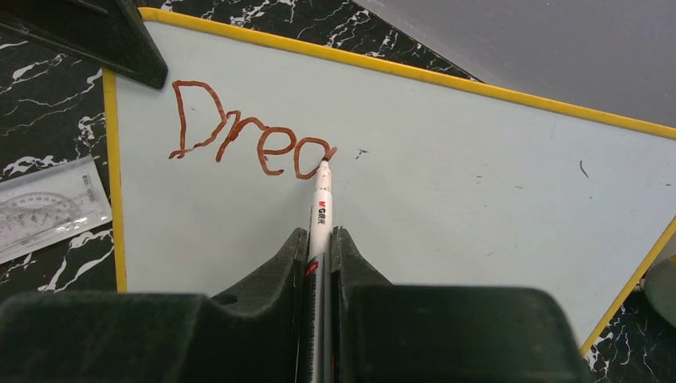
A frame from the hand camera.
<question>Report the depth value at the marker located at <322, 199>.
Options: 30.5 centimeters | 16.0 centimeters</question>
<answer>16.0 centimeters</answer>
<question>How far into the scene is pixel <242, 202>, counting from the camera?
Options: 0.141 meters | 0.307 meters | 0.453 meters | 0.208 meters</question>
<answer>0.208 meters</answer>
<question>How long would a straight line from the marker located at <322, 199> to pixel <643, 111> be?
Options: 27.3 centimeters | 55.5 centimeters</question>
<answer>55.5 centimeters</answer>
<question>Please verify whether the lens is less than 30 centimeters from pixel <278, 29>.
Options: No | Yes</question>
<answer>No</answer>
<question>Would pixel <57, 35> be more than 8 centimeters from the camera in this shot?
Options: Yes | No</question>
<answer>Yes</answer>
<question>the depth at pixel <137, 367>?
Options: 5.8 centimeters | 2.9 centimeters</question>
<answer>2.9 centimeters</answer>
